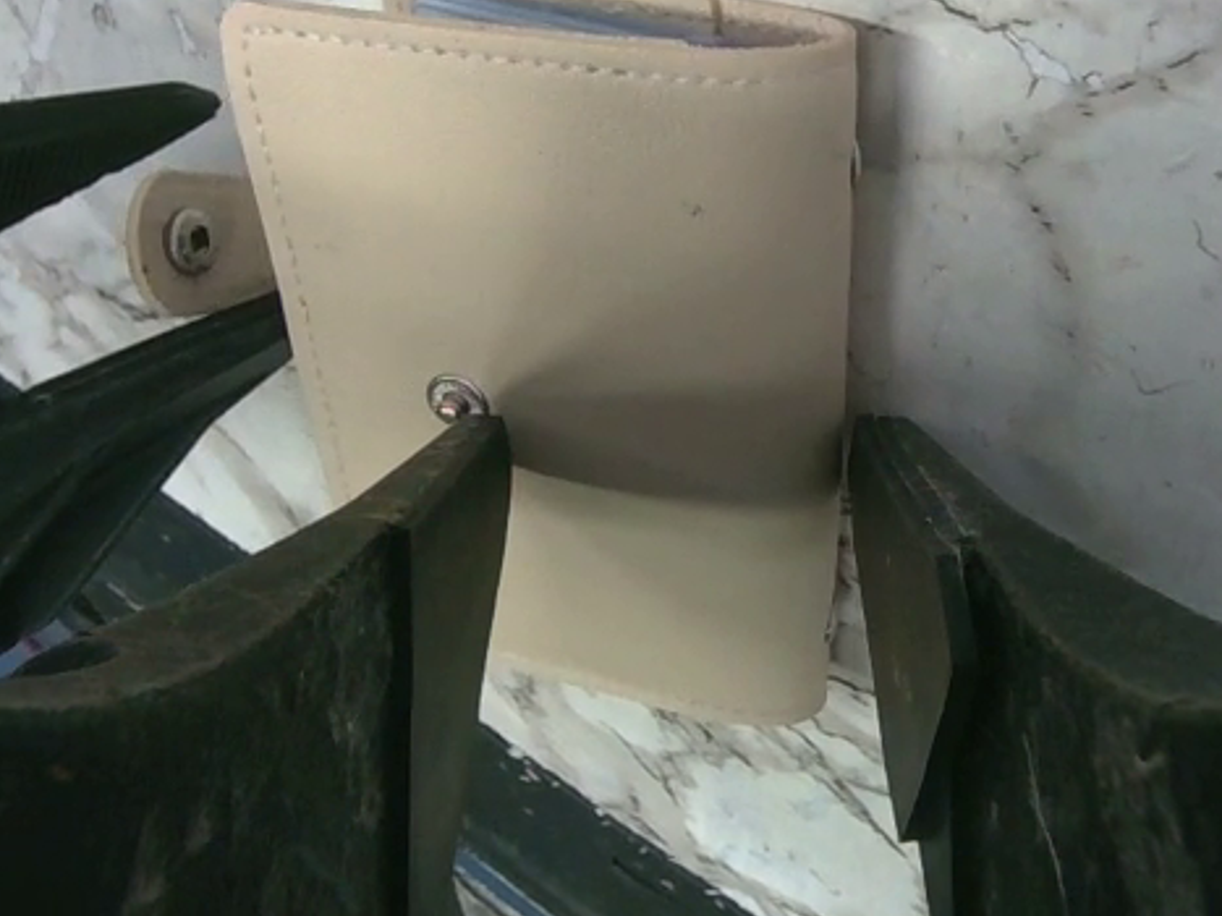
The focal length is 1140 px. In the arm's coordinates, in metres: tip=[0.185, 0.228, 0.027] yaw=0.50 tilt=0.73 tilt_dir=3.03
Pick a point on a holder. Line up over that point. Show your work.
Holder: at (587, 239)
Where the gripper would land: (683, 438)
Error right in the picture ~ -0.007 m
Error up in the picture ~ 0.030 m
Picture right, in the arm's axes = (cos(yaw), sin(yaw)) = (cos(0.50), sin(0.50)) = (0.878, 0.479)
Picture up, in the arm's axes = (-sin(yaw), cos(yaw)) = (-0.479, 0.878)
Move = error right * picture right + error up * picture up = -0.007 * (0.878, 0.479) + 0.030 * (-0.479, 0.878) = (-0.021, 0.023) m
Target = tip + move = (0.185, 0.228) + (-0.021, 0.023) = (0.164, 0.251) m
Distance to move = sqrt((-0.021)**2 + 0.023**2) = 0.031 m
Lined up before moving (within 0.02 m)? 0.031 >= 0.02, so no
